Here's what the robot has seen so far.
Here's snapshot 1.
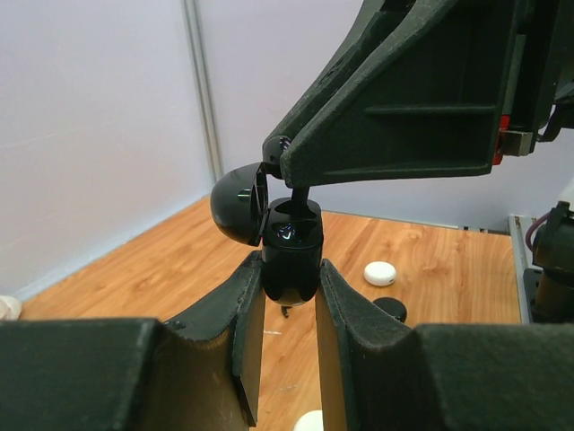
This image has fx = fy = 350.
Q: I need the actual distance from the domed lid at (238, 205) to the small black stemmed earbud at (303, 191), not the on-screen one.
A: 3 cm
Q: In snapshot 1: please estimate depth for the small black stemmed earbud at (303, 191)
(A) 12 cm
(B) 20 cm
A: (A) 12 cm
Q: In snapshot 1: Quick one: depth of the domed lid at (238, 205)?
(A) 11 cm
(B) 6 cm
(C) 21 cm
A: (A) 11 cm
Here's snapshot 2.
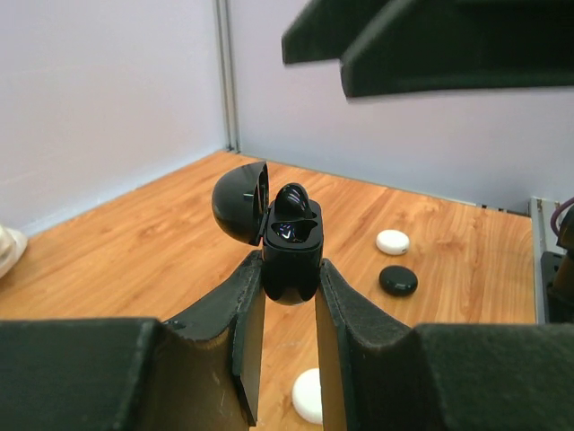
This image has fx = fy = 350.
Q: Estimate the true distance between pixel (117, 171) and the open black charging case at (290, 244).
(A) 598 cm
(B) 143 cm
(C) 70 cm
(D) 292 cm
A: (C) 70 cm
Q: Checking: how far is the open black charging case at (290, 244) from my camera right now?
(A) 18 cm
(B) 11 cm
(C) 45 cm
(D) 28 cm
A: (B) 11 cm
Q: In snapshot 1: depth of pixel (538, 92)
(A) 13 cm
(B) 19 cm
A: (A) 13 cm
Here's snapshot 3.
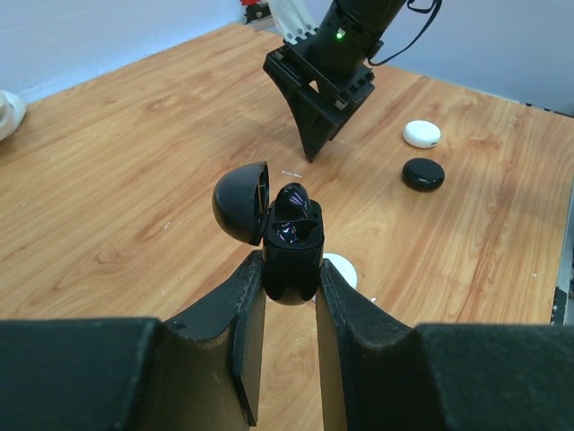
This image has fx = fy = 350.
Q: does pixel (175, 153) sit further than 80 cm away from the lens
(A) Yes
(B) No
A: (B) No
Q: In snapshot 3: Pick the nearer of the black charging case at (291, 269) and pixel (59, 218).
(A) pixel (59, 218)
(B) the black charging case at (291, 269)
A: (B) the black charging case at (291, 269)
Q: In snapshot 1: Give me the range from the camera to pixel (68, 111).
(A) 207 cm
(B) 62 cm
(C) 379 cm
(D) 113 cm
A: (B) 62 cm
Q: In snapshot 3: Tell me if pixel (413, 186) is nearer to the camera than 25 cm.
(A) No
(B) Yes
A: (A) No
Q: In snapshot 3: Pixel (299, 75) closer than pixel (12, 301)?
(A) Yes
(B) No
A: (B) No
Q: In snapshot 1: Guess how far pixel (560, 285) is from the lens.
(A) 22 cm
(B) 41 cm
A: (B) 41 cm
